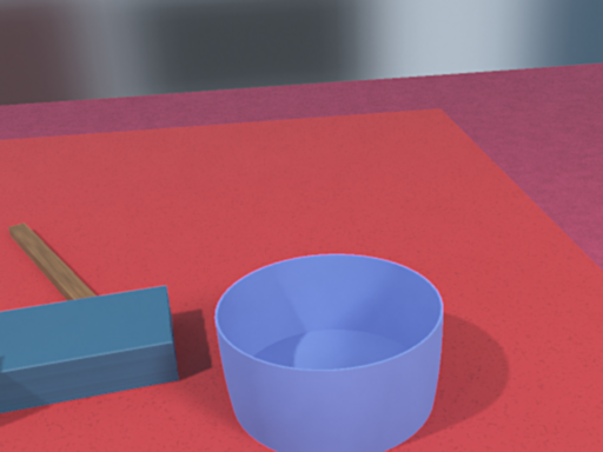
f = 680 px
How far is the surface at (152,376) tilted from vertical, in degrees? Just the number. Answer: 0
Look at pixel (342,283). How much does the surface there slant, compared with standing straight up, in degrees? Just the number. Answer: 2
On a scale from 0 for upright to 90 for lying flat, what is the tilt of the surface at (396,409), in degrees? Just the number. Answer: 4
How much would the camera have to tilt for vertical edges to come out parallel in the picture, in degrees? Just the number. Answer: 23
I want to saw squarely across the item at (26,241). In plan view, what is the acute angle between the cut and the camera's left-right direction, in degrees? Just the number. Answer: 35
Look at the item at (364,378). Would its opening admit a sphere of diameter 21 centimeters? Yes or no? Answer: no
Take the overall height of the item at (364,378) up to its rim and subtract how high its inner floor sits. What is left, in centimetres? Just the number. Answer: 5
